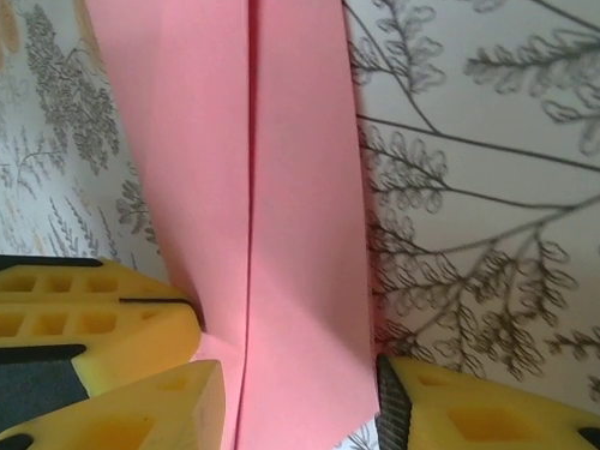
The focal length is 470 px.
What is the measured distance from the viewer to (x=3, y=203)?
0.353m

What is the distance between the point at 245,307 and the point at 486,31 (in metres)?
0.089

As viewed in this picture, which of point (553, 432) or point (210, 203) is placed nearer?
point (553, 432)

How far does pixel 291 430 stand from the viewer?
0.128m

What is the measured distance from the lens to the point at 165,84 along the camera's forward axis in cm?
12.1

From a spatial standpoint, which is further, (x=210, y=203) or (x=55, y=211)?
(x=55, y=211)

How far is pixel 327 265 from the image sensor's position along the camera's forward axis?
0.097 m

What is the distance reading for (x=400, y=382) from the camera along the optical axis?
79 millimetres

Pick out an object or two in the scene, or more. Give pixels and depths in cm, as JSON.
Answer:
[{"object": "plane", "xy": [268, 153], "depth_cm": 9.9}]

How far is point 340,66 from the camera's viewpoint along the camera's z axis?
0.258 ft

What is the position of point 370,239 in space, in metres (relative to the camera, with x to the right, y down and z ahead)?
(0.013, 0.003, 0.088)

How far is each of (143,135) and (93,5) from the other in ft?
0.141

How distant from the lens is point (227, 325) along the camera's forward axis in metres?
0.135

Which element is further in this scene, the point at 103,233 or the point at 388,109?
the point at 103,233

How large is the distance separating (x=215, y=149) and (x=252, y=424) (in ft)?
0.272

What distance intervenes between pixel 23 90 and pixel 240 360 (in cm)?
17.9

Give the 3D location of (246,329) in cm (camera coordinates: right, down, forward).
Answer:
(-1.4, 2.8, 12.7)

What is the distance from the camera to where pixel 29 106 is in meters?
0.223
